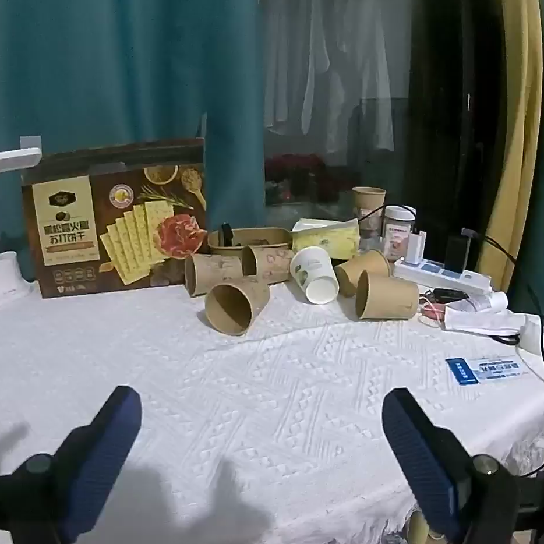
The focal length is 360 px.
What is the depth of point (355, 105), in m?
1.332
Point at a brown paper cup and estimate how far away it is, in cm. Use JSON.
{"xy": [232, 313], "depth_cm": 52.9}
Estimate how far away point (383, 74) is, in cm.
123.9
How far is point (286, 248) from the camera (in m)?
0.681
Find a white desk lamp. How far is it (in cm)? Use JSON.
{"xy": [3, 283], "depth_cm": 57.9}
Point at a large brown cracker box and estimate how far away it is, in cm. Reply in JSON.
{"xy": [113, 218], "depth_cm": 57.1}
